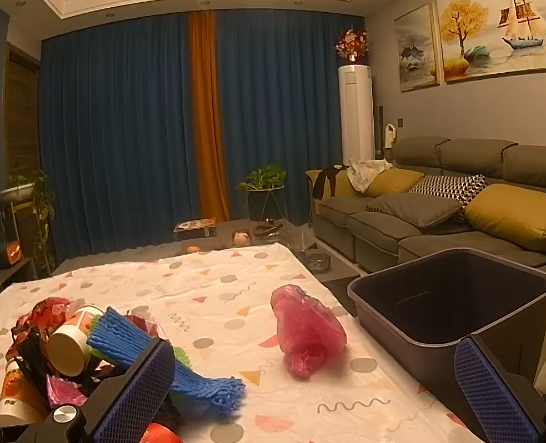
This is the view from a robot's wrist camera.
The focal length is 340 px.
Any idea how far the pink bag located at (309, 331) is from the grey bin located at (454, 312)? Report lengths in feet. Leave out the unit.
1.0

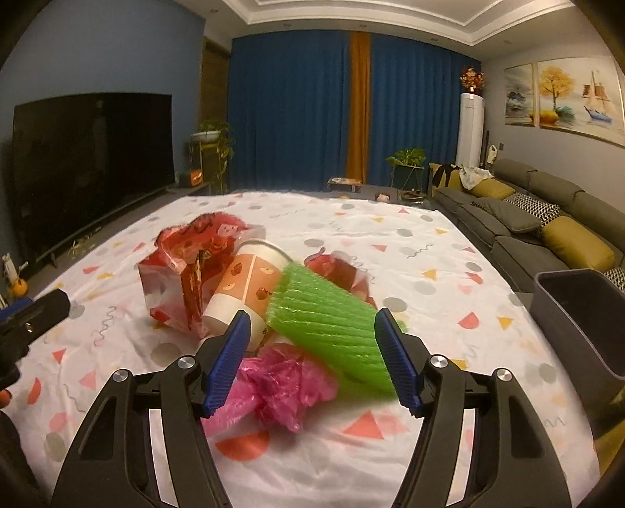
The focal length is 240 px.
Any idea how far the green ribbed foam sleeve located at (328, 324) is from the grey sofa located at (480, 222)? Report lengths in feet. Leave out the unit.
5.9

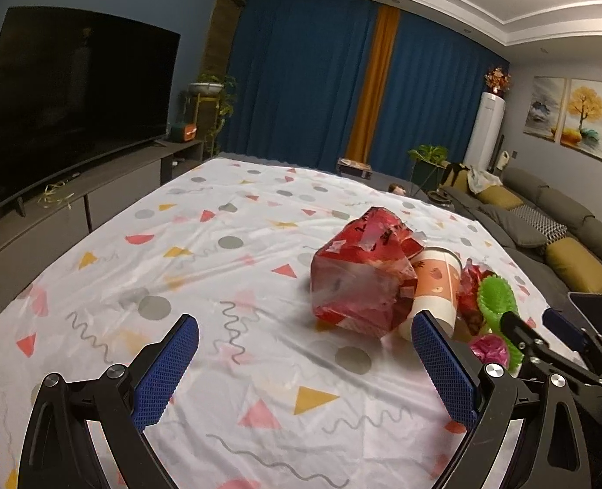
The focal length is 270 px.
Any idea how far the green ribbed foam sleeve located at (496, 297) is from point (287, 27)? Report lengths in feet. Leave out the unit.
11.6

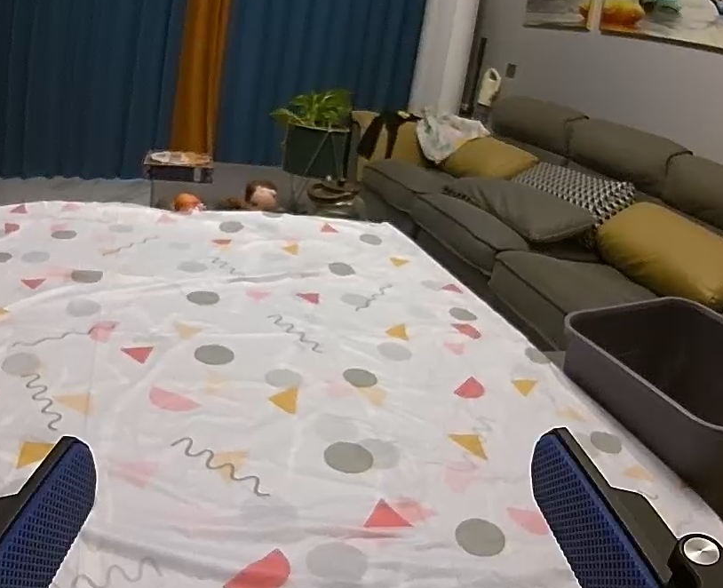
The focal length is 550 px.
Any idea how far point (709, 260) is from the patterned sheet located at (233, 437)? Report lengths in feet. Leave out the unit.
5.8

